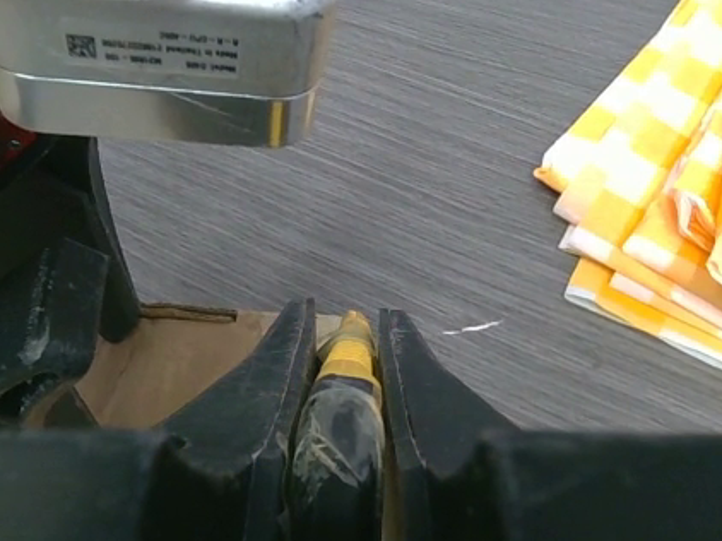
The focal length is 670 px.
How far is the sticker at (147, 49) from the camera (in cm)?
7.9
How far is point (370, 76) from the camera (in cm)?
34.5
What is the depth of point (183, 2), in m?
0.072
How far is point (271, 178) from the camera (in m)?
0.308
